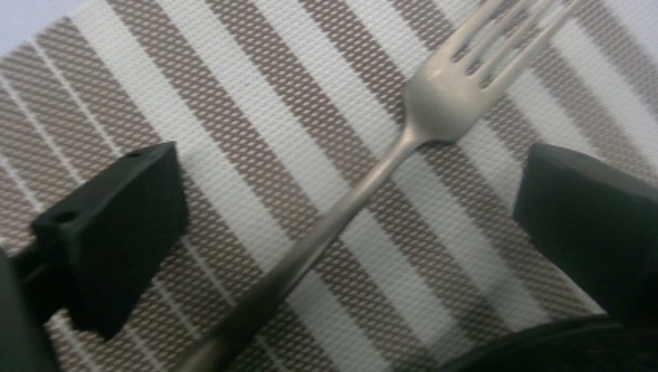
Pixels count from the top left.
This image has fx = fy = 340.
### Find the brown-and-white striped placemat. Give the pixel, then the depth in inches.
(256, 140), 3.8 inches

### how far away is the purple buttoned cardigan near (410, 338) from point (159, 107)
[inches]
can't see any purple buttoned cardigan

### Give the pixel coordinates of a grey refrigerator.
no grey refrigerator in this image

